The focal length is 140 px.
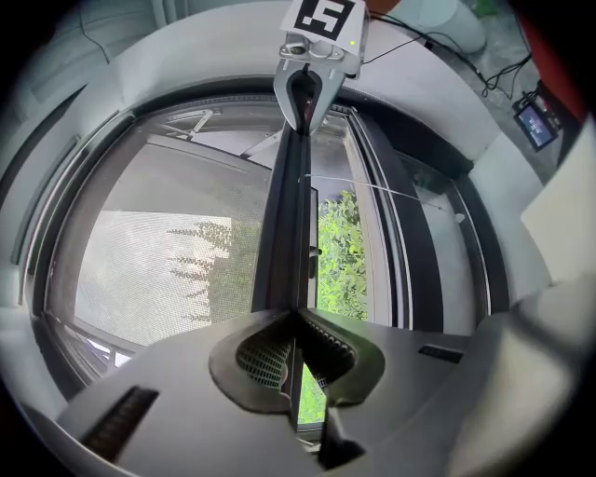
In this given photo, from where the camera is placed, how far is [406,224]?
6.52 inches

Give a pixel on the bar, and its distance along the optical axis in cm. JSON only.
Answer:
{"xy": [284, 224], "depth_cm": 13.4}

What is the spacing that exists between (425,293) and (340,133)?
1.647 ft

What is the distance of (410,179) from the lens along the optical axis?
0.219 m

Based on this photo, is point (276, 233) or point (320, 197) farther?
point (320, 197)

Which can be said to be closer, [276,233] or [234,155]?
[276,233]

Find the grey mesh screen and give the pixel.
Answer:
[158, 261]

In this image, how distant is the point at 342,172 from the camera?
2.074 feet

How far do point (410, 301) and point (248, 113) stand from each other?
56.6 centimetres

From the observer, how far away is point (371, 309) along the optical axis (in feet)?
0.753

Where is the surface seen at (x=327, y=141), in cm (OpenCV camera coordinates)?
(11.3, -36.3, 46.5)

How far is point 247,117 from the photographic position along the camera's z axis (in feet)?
1.157

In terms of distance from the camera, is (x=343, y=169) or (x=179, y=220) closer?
(x=179, y=220)

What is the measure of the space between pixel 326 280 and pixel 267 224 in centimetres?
55.1

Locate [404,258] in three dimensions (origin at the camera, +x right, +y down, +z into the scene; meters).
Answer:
(0.130, 0.025, 0.147)

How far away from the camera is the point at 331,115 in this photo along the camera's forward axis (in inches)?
12.92

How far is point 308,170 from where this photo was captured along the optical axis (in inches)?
6.39

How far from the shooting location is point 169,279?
29.7 cm

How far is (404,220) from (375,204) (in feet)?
0.164
